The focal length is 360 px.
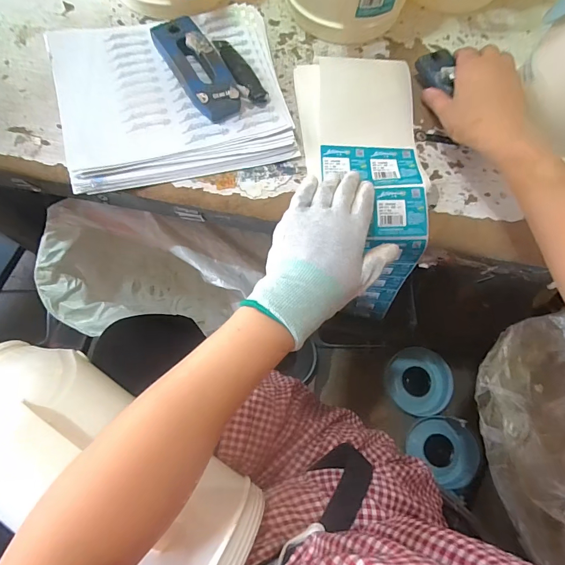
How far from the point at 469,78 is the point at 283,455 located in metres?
0.46

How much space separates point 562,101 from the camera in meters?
0.39

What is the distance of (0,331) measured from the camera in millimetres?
975

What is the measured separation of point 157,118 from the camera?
41.0cm

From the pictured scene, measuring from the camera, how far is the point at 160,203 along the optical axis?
1.354ft

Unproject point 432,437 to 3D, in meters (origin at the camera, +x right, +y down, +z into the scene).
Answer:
(0.345, 0.356, 0.839)

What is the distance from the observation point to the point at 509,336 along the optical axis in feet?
1.60

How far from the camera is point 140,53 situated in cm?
43.5

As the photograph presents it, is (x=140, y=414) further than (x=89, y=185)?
No

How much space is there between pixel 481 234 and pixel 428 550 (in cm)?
30.3

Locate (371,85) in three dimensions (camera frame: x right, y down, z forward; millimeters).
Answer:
(104, -230, 426)

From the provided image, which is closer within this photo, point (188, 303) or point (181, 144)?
point (181, 144)

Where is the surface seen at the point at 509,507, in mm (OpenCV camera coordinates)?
(264, 263, 424)

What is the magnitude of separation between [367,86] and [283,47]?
0.13 meters

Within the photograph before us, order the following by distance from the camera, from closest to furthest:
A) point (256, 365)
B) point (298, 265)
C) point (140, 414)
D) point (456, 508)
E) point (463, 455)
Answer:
1. point (140, 414)
2. point (256, 365)
3. point (298, 265)
4. point (456, 508)
5. point (463, 455)

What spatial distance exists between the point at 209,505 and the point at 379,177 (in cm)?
37.4

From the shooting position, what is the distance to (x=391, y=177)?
408mm

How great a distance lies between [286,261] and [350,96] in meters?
0.24

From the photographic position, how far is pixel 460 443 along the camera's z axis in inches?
33.78

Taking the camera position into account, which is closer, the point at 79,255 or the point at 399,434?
the point at 79,255

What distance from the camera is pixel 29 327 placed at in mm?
1036

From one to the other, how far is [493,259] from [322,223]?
0.21 metres

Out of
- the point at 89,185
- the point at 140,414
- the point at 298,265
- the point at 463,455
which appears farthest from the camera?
the point at 463,455
